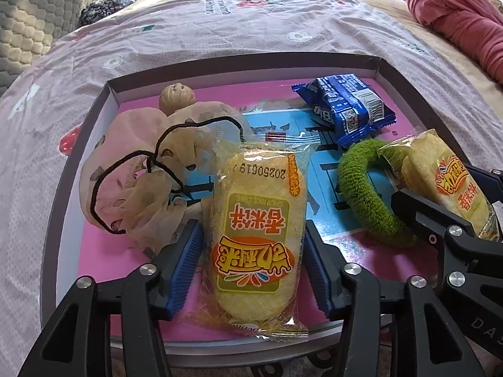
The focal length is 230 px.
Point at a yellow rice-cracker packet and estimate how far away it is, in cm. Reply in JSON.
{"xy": [251, 270], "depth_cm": 8.8}
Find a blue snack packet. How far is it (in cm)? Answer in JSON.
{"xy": [343, 101], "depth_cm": 16.4}
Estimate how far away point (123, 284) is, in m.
0.068
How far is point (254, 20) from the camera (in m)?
0.329
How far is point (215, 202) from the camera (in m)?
0.098
